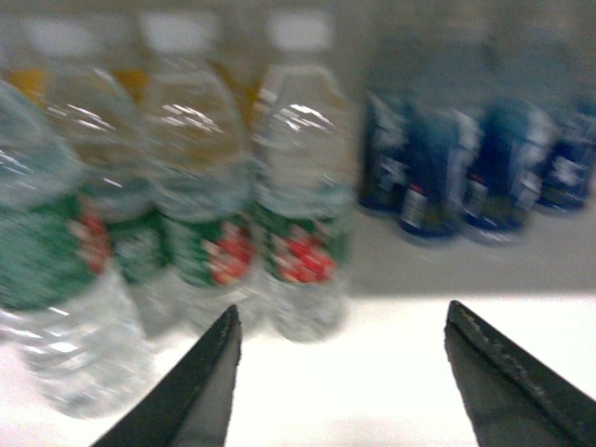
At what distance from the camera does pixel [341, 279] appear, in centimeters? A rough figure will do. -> The camera is 27cm from pixel [341, 279].
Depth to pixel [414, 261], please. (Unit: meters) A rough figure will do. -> About 0.38m.
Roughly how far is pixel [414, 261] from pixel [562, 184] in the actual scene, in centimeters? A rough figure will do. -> Looks like 21cm.
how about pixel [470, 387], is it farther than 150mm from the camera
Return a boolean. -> false
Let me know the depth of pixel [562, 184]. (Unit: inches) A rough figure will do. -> Its depth is about 17in.
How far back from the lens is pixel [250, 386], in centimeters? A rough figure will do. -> About 26cm.
